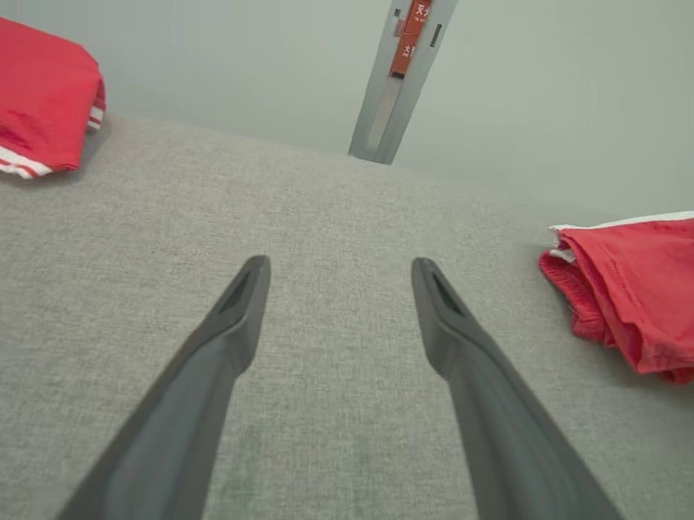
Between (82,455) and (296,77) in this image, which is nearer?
(82,455)

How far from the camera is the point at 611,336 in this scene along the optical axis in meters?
0.244

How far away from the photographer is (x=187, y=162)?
286 millimetres

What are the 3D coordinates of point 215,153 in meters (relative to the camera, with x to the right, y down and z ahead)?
(-0.121, -0.099, 0.315)

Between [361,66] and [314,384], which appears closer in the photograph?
[314,384]

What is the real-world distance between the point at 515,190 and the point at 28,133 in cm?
85.5

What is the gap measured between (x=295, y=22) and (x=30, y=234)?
20.50 inches

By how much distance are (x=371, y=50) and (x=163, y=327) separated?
0.586 meters

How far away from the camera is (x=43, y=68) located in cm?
24.6

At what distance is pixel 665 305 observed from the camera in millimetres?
230

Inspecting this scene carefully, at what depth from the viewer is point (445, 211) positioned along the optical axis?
0.348 metres

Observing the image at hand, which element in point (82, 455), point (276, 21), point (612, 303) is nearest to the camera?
point (82, 455)

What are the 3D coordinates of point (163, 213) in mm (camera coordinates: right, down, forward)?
(-124, -31, 229)

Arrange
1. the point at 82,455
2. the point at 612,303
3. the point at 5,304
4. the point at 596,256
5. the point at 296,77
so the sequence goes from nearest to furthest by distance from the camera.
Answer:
the point at 82,455 → the point at 5,304 → the point at 612,303 → the point at 596,256 → the point at 296,77

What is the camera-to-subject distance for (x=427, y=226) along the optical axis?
0.310 metres

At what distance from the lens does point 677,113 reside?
735 mm

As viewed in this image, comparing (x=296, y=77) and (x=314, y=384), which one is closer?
(x=314, y=384)

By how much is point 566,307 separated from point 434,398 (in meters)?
0.157

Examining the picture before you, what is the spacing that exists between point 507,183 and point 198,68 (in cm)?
67.3

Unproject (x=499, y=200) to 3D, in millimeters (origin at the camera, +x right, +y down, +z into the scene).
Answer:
(179, -71, 420)

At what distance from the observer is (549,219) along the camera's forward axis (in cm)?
41.0

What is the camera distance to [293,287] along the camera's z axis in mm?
213
